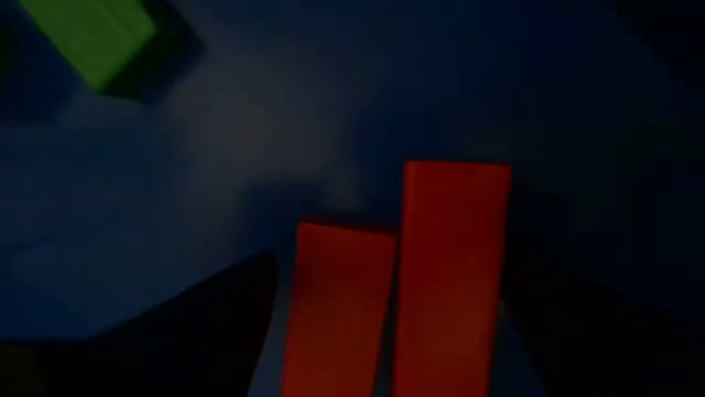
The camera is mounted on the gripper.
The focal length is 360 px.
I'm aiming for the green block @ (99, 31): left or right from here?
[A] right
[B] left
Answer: [B] left
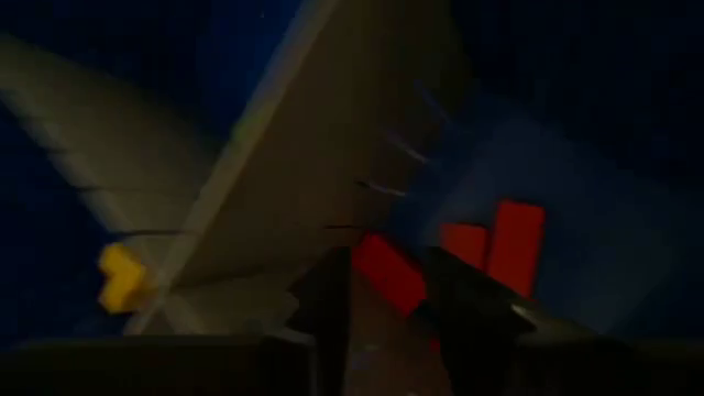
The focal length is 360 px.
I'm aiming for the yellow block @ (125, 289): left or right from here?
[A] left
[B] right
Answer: [A] left
